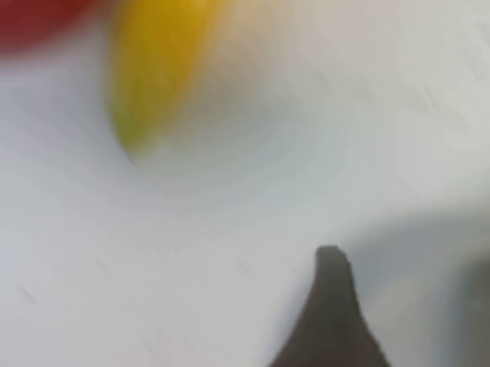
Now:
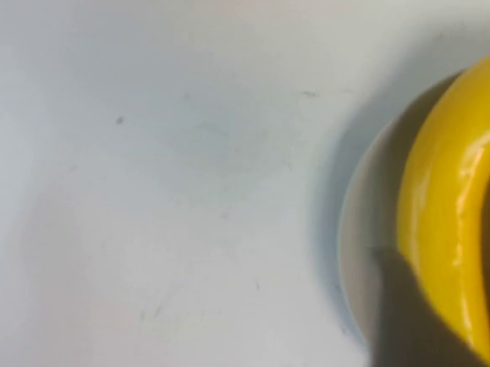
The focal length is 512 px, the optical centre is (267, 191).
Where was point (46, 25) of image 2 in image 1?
out of view
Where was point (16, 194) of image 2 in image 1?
out of view
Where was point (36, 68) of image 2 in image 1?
out of view
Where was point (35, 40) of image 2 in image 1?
out of view
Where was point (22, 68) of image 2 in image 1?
out of view
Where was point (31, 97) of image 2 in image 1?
out of view
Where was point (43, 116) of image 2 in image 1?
out of view
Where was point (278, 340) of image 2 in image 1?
out of view
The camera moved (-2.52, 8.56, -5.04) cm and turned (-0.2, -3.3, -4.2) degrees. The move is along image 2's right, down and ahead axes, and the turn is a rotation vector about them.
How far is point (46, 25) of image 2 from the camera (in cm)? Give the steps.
Match in image 1: out of view, so can't triangulate
Depth by eye ≈ 34.7 cm
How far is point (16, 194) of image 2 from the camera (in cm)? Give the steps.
Match in image 1: out of view, so can't triangulate
Depth by eye ≈ 35.4 cm
